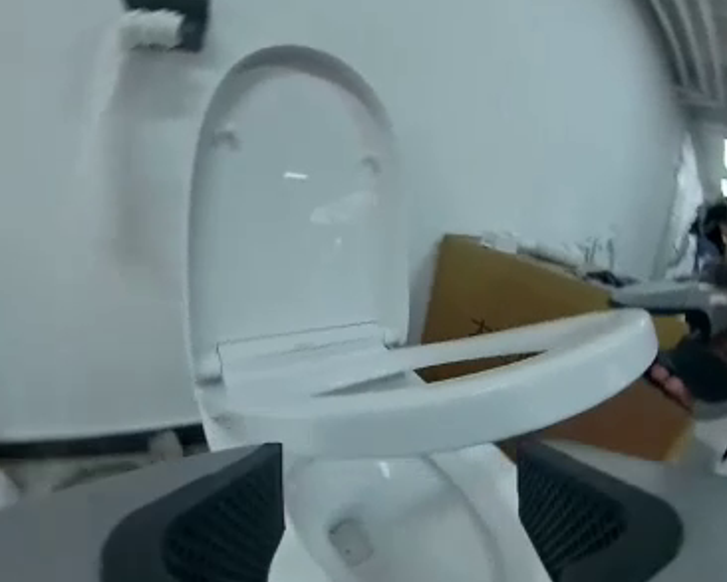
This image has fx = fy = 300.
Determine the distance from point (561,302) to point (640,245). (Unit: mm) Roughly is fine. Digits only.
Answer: 2640
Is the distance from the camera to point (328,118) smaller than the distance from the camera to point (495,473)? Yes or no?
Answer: No.
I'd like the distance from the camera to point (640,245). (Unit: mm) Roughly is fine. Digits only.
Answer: 2101
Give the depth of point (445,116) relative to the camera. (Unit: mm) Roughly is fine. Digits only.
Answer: 802
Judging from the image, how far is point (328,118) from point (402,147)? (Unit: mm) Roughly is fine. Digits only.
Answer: 345
